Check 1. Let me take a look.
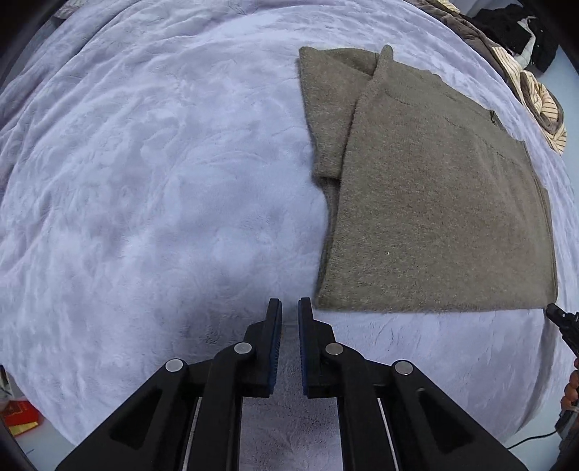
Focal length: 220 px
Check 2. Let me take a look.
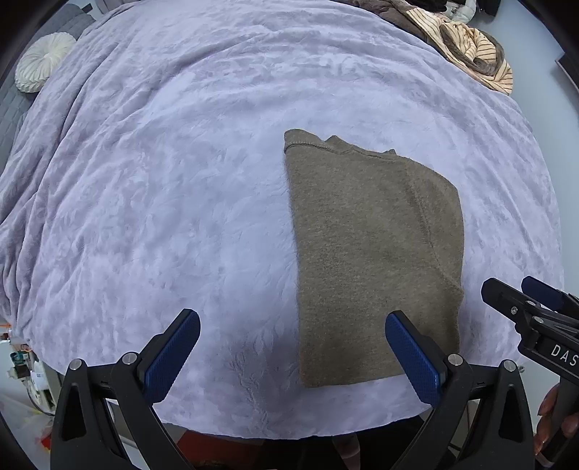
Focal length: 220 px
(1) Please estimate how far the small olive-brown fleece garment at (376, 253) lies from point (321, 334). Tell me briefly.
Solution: Roughly 10.0 cm.
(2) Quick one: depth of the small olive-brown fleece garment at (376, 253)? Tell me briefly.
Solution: Roughly 21.9 cm from the viewpoint.
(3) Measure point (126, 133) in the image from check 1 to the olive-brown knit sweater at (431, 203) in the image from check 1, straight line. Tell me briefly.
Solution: Around 27.6 cm, point to point.
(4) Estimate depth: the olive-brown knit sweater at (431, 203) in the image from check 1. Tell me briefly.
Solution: Estimated at 15.7 cm.
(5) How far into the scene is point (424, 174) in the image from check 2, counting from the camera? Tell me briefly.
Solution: 24.4 cm, roughly.
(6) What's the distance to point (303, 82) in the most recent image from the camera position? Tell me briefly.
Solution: Depth: 31.0 cm.
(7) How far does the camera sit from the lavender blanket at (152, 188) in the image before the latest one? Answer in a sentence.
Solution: I'd estimate 14.1 cm.
